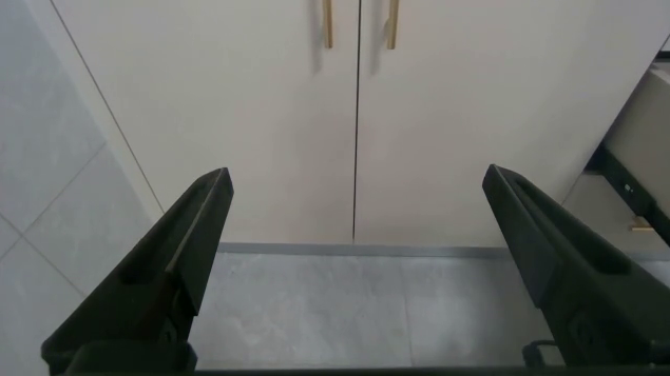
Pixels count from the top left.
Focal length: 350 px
Who's closer to the camera, the spot at pixel (543, 65) or the spot at pixel (229, 152)?
=> spot at pixel (543, 65)
Does the spot at pixel (599, 198) appear closer to the camera than the cabinet doors at pixel (357, 104) in this picture? True or false?
=> false
Taking 1000 millimeters as the threshold, is the spot at pixel (316, 155) beyond it from the camera? True or false?
=> false
depth of the spot at pixel (202, 59)
Measure in millimeters. Leave out the unit.
=> 483
How far are the spot at pixel (543, 65) and the cabinet doors at pixel (357, 104) from each other, in millimeters? Leave out the unit.
=> 260
The spot at pixel (229, 152) from the spot at pixel (202, 59), distance, in millimeters? Leave out the unit.
=> 163
Distance from the spot at pixel (348, 61) to the spot at pixel (599, 198), in millimeters? Leave out the unit.
=> 530
